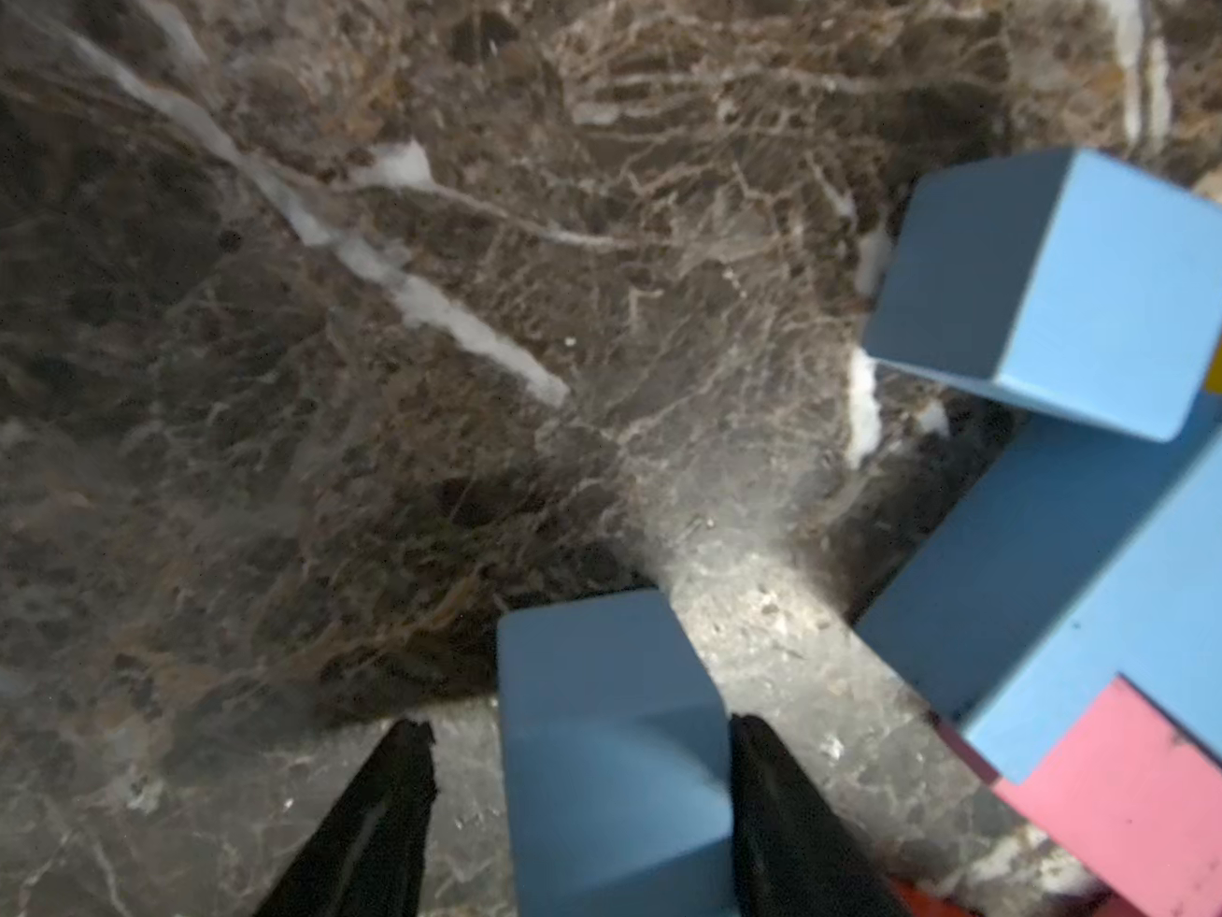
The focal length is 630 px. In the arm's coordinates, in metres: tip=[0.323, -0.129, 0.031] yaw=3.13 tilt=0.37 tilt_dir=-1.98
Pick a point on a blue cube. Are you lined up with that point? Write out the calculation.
Blue cube: at (607, 776)
Where the gripper would land: (568, 744)
Error right in the picture ~ 0.002 m
Error up in the picture ~ 0.008 m (measured parallel to the ground, though from here the point appears below the landing spot)
Picture right, in the arm's axes = (cos(yaw), sin(yaw)) = (cos(3.13), sin(3.13)) = (-1.000, 0.012)
Picture up, in the arm's axes = (-sin(yaw), cos(yaw)) = (-0.012, -1.000)
Move = error right * picture right + error up * picture up = 0.002 * (-1.000, 0.012) + 0.008 * (-0.012, -1.000) = (-0.002, -0.008) m
New position = tip + move = (0.323, -0.129) + (-0.002, -0.008) = (0.321, -0.137) m
Distance to move = sqrt((-0.002)**2 + (-0.008)**2) = 0.008 m
Lined up (within 0.02 m)? 0.008 < 0.02, so yes
